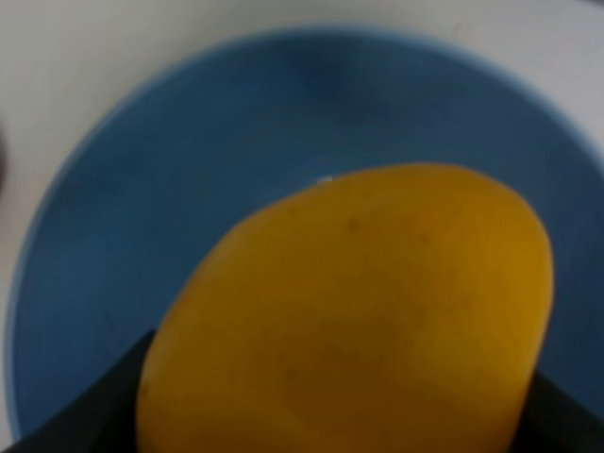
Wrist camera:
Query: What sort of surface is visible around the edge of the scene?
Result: A pale, off-white surface.
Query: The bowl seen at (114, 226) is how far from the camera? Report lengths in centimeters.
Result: 23 centimetres from the camera.
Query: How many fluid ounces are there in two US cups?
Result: There are 16 US fluid ounces in two US cups.
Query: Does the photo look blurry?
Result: Yes, it does.
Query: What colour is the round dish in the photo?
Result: The round dish is dark blue.
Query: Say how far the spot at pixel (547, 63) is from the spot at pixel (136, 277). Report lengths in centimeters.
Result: About 21 centimetres, straight-line.
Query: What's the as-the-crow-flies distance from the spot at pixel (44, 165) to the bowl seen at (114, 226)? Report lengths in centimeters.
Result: Just about 9 centimetres.
